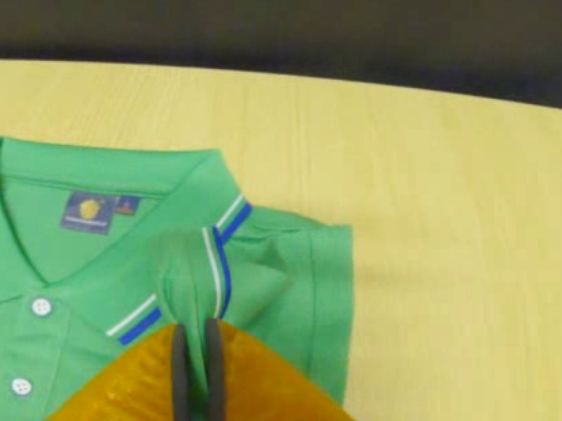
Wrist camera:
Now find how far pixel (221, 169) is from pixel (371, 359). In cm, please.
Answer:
about 14.3 cm
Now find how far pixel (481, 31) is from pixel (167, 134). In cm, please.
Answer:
about 26.5 cm
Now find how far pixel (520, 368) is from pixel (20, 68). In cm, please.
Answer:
about 42.4 cm
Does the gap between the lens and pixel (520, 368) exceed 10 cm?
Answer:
yep
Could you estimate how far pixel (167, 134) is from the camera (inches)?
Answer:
about 10.6 in
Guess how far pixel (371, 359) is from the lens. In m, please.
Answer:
about 0.194 m
